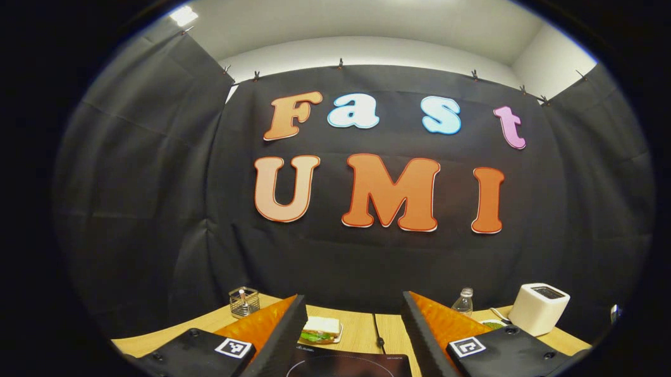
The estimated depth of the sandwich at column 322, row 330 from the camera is 42.0 centimetres.
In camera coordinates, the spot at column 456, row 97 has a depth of 86.2 centimetres.
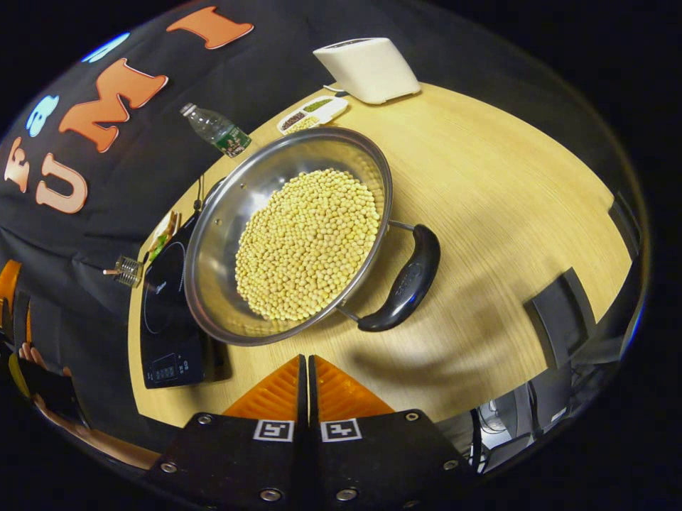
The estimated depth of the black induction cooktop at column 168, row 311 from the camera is 27.4 centimetres.
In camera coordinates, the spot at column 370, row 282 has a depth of 20.7 centimetres.
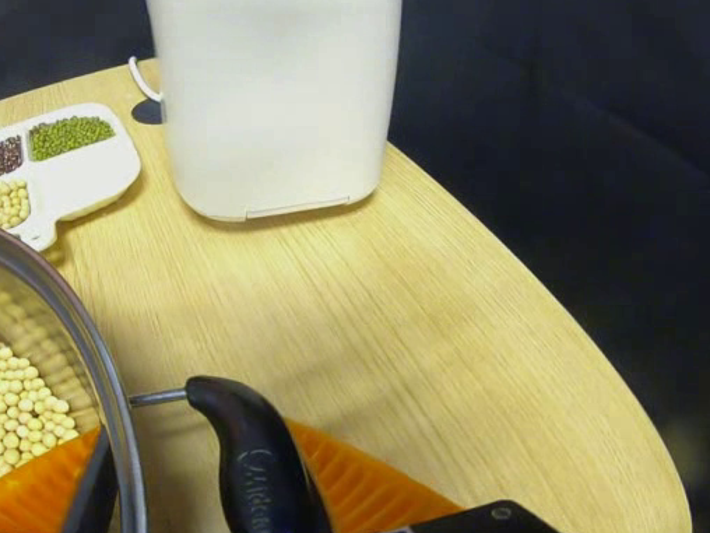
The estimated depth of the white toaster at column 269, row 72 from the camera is 18.1 centimetres.
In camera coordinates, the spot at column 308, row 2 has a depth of 16.0 centimetres.
